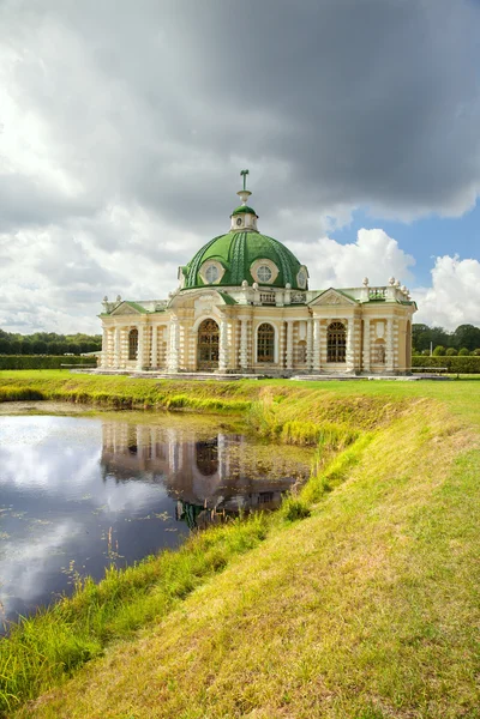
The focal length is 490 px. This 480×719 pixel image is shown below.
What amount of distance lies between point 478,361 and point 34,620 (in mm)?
45840

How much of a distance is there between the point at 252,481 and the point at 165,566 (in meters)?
6.42

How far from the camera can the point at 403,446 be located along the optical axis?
13.0m

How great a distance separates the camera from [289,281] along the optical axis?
4253cm

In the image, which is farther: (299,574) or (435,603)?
(299,574)

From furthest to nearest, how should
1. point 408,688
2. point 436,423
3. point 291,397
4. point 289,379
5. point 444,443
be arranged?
point 289,379 → point 291,397 → point 436,423 → point 444,443 → point 408,688

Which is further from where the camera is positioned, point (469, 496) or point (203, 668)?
point (469, 496)

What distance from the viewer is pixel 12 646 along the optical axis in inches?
234

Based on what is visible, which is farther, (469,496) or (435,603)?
(469,496)

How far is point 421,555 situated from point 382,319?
31.6m

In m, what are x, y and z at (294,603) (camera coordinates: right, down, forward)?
(0.63, 2.84, 5.63)

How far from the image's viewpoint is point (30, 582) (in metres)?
8.16

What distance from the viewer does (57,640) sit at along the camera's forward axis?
588 cm

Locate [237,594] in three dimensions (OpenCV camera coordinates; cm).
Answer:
(-4, 305, 627)

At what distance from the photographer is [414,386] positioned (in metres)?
23.5

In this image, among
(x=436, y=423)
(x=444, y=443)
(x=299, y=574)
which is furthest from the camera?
(x=436, y=423)

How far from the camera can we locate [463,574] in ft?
17.8

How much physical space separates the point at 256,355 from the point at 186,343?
5852mm

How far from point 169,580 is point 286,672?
3.61m

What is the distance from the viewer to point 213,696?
173 inches

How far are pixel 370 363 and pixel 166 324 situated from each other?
18524 millimetres

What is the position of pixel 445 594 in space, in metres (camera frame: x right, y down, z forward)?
(2.17, 2.49, 5.12)

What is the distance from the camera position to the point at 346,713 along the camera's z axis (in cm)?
384
